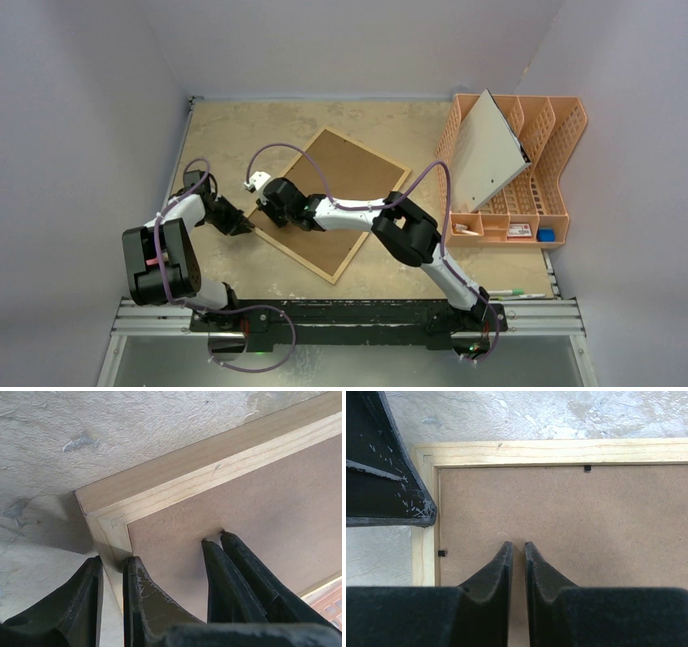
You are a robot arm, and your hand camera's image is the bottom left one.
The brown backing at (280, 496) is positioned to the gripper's right.
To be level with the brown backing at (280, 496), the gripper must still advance five centimetres.
